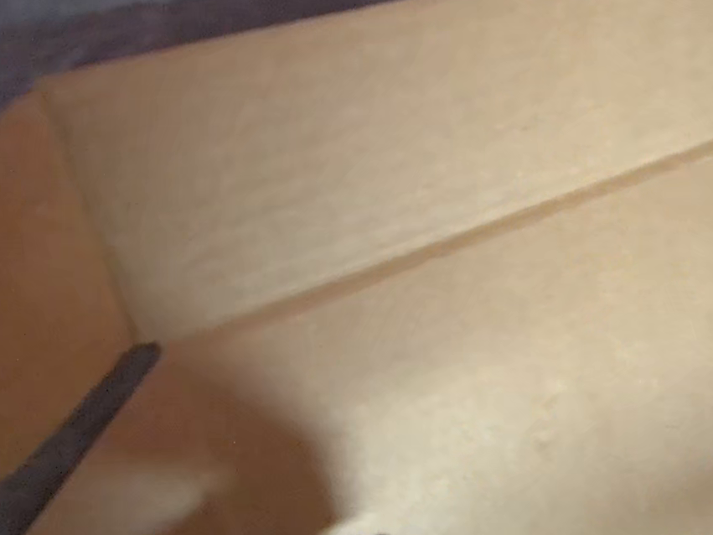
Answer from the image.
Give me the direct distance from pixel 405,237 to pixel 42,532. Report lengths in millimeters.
Approx. 74 mm.
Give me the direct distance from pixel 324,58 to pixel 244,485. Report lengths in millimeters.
Approx. 70 mm.
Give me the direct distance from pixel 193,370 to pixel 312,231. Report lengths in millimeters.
Approx. 29 mm.
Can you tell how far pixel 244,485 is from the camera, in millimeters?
Approx. 101 mm.
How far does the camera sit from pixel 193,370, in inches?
Approx. 3.7 in.
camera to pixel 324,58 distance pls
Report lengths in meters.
Approx. 0.093 m.
